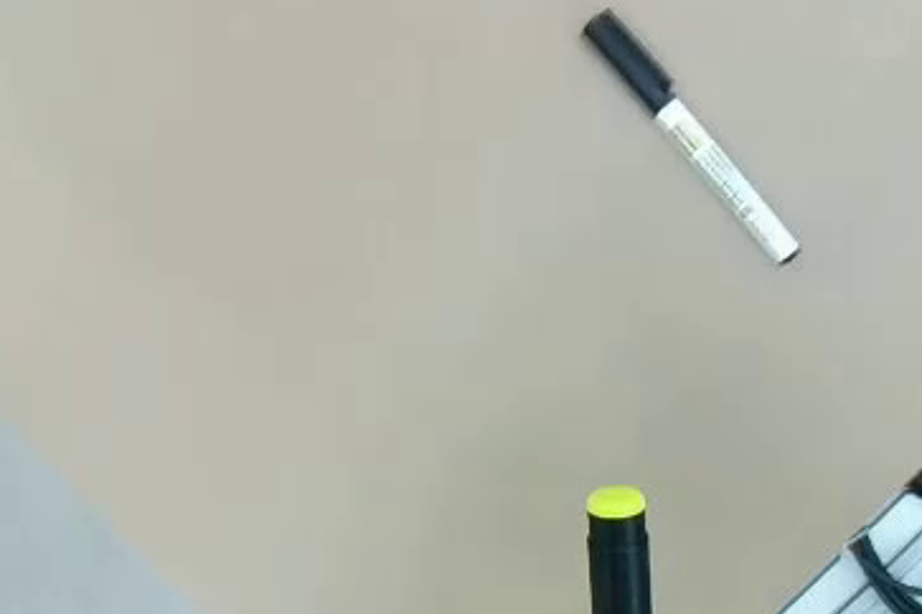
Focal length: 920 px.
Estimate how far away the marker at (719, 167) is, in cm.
41.0
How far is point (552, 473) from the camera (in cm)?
42.7
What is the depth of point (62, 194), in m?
0.397
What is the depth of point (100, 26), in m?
0.378
